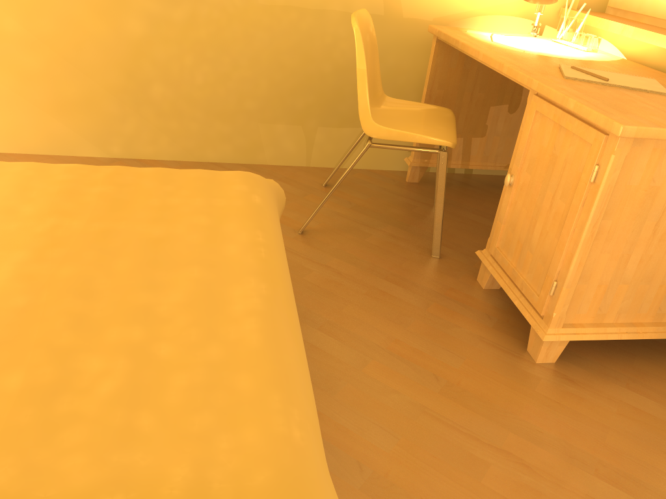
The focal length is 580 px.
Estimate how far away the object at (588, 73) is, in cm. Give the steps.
Edges: (571, 66), (609, 80)
Physical span: about 12.6 cm
Span in the image = sqrt((609 - 571)^2 + (80 - 66)^2) = 40 px
Distance from the camera = focal length * physical span / span in the image = 580 * 12.6 / 40 = 182.7 cm
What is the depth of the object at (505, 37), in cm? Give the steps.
Edges: (467, 33), (536, 39)
Physical span: about 28.7 cm
Span in the image = sqrt((536 - 467)^2 + (39 - 33)^2) = 69 px
Distance from the camera = focal length * physical span / span in the image = 580 * 28.7 / 69 = 241.2 cm
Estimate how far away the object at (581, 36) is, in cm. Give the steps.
Edges: (556, 39), (596, 52)
Physical span: about 17.3 cm
Span in the image = sqrt((596 - 556)^2 + (52 - 39)^2) = 42 px
Distance from the camera = focal length * physical span / span in the image = 580 * 17.3 / 42 = 238.9 cm
